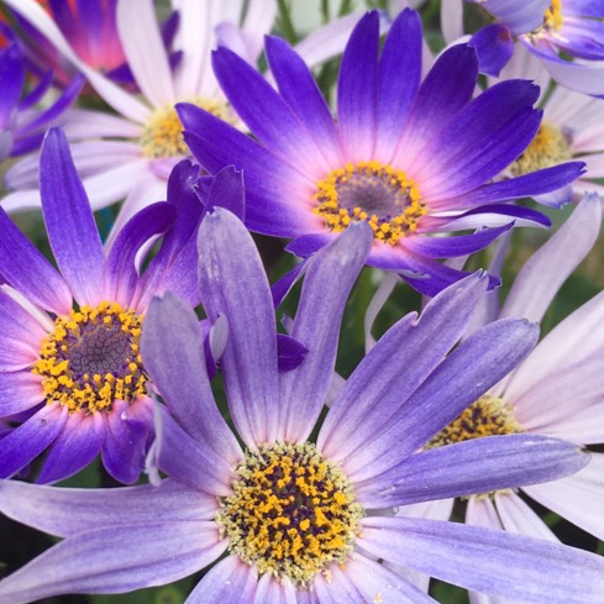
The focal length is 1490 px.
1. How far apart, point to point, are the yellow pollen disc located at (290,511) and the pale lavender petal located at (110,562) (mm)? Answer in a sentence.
The estimated distance from the pale lavender petal located at (110,562) to the yellow pollen disc located at (290,511) is 25 mm.
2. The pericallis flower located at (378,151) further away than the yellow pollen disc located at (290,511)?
Yep.
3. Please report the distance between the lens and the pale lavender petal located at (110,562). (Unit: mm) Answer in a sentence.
The pale lavender petal located at (110,562) appears at a camera distance of 138 mm.
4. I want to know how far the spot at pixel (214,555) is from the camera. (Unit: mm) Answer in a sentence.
By my estimate, the spot at pixel (214,555) is 150 mm from the camera.
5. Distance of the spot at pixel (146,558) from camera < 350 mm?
Yep.
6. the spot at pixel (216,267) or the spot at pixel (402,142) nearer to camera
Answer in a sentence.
The nearer to the camera, of the spot at pixel (216,267) and the spot at pixel (402,142), is the spot at pixel (216,267).
